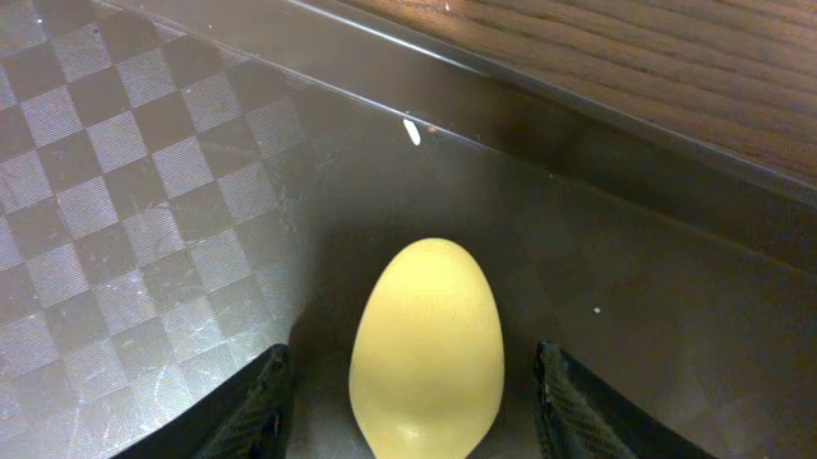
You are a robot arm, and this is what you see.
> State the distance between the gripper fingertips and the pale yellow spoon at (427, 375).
0.011 metres.
